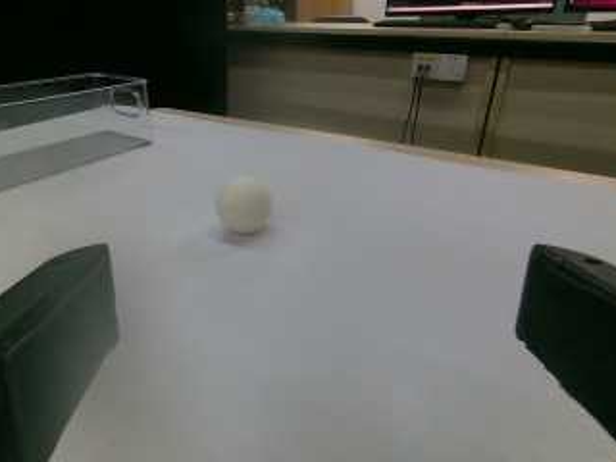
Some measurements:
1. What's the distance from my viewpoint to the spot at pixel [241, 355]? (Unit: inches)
7.7
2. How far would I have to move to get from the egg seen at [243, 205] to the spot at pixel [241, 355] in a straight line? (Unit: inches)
4.4
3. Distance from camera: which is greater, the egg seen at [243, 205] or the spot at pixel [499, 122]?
spot at pixel [499, 122]
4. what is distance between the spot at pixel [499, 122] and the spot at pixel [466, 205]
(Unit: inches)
52.0
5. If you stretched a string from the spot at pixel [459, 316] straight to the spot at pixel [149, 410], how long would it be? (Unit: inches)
6.3
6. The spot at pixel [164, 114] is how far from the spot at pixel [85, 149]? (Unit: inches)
8.7
